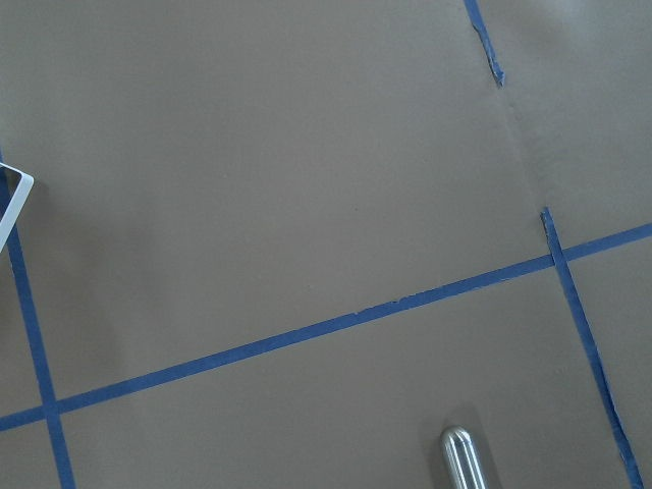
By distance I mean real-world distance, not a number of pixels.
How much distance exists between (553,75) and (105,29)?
0.369m

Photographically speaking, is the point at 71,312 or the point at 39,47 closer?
the point at 71,312

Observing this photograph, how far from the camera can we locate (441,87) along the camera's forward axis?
15.24 inches

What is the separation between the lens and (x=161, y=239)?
36.4 cm

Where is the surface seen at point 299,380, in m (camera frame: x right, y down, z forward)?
(-0.021, 0.100, 0.355)

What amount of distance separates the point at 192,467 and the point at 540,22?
44.9 cm

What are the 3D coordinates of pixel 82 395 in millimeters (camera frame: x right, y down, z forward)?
(-180, 109, 348)

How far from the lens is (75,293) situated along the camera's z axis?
35.7cm

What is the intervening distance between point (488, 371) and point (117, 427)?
279 millimetres

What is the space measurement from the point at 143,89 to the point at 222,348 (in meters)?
0.215

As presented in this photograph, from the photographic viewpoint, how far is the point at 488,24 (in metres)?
0.395

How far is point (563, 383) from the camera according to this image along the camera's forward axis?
36.2cm

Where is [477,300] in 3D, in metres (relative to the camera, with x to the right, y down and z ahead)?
(0.117, 0.041, 0.367)

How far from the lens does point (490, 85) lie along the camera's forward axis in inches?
15.31

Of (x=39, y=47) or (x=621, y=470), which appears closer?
(x=621, y=470)

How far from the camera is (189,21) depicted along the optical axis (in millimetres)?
386

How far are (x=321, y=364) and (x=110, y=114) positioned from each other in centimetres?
25.6

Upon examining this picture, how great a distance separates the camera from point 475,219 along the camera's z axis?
37.5 cm

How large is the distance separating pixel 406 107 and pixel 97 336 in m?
0.299

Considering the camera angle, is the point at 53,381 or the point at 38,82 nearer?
the point at 53,381

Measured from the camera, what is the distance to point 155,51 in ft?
1.252
